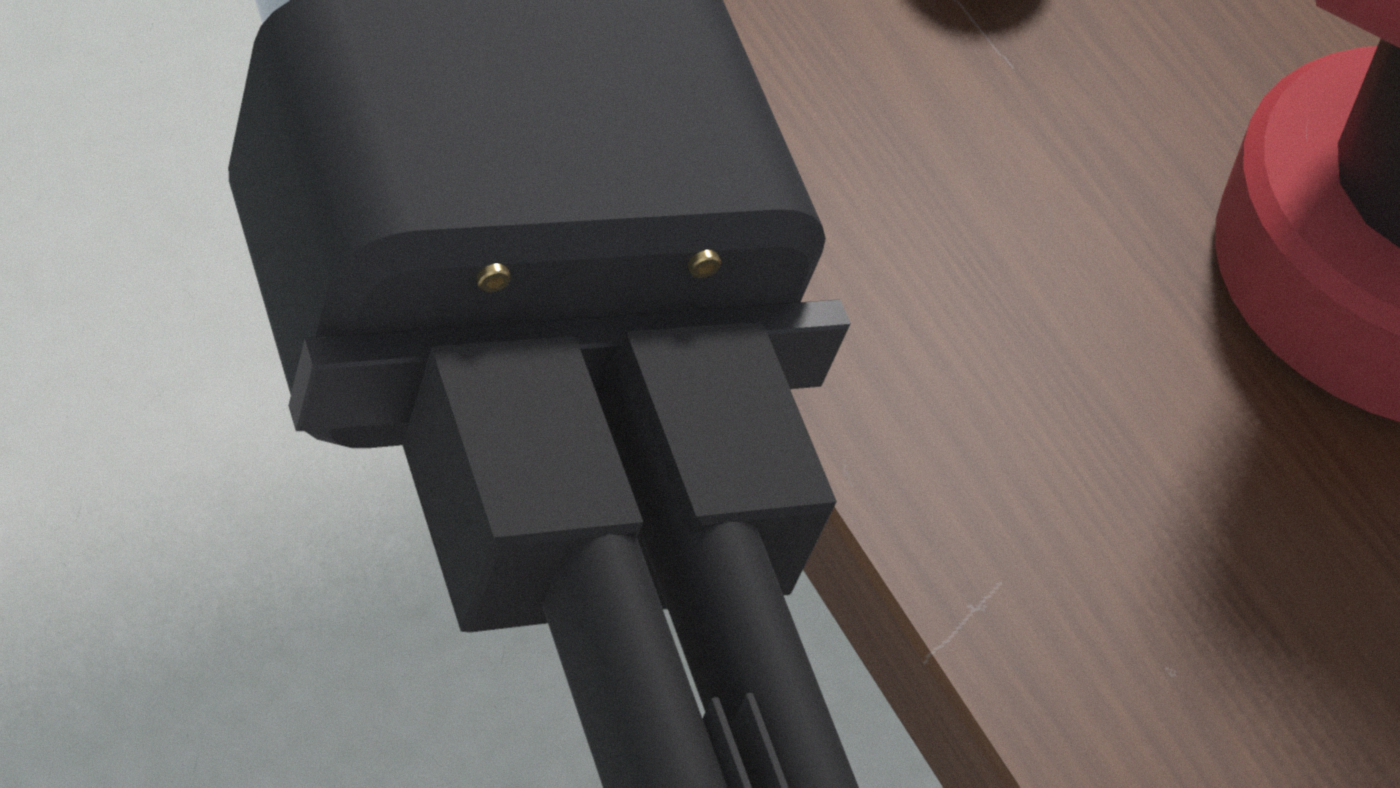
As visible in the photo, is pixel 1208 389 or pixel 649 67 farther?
pixel 1208 389

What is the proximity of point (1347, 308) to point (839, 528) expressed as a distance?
130 millimetres

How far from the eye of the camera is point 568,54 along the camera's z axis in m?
0.446

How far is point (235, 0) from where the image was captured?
2075 millimetres

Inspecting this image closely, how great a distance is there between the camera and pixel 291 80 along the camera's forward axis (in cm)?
43.3

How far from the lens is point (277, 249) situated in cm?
44.2

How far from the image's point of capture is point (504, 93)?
0.437 m

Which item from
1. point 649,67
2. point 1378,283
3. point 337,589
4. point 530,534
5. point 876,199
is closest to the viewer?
point 530,534

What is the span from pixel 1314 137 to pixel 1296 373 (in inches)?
2.26

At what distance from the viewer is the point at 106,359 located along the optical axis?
1846 mm

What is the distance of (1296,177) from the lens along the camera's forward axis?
680 mm

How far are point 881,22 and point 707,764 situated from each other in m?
0.396

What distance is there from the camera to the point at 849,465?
2.140 feet

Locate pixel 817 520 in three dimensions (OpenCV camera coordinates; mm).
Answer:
(17, 19, 421)

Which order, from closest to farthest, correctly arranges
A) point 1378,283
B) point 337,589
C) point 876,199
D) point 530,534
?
point 530,534
point 1378,283
point 876,199
point 337,589

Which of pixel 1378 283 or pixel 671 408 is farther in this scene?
pixel 1378 283

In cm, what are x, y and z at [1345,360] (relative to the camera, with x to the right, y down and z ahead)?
(15.2, -0.8, 67.0)

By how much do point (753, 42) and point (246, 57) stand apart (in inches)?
53.19

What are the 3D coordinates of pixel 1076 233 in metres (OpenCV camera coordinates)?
(0.094, -0.040, 0.709)

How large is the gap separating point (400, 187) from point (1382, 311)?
31.3 cm

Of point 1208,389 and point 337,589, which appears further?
point 337,589

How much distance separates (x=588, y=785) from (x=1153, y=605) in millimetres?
1076

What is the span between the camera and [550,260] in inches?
16.63
